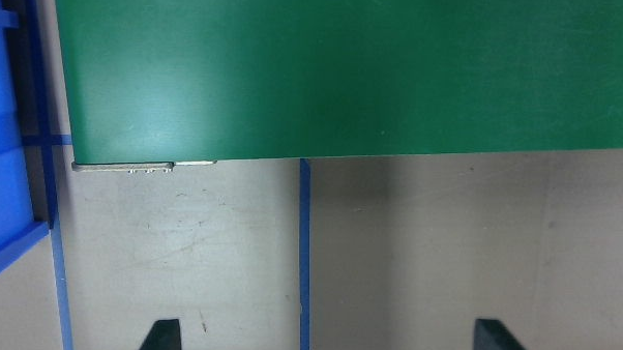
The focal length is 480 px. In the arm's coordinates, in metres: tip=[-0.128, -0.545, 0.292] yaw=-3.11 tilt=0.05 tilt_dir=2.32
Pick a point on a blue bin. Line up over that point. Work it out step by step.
Blue bin: at (0, 229)
Going straight down, the gripper lands at: (298, 168)
Error right in the image ≈ -0.251 m
Error up in the image ≈ -0.034 m
Image right, in the arm's axes = (cos(yaw), sin(yaw)) = (cos(-3.11), sin(-3.11)) = (-1.000, -0.032)
Image up, in the arm's axes = (-sin(yaw), cos(yaw)) = (0.032, -1.000)
Move = error right * image right + error up * image up = -0.251 * (-1.000, -0.032) + (-0.034) * (0.032, -1.000) = (0.250, 0.042) m
Target = tip + move = (-0.128, -0.545) + (0.250, 0.042) = (0.122, -0.503) m
Length of the move = sqrt(0.250^2 + 0.042^2) = 0.254 m
Lined up to begin with (within 0.02 m)? 0.254 >= 0.02, so no
